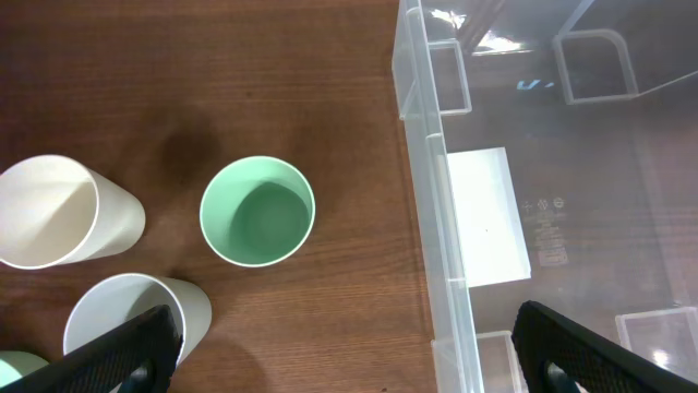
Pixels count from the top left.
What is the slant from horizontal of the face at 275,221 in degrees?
4
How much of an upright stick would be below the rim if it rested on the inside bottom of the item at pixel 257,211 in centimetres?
8
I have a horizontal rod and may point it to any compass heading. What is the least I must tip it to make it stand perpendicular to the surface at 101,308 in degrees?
4
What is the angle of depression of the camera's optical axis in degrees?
79
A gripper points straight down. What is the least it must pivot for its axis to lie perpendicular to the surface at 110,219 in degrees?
81
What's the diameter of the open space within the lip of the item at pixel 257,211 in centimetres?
7
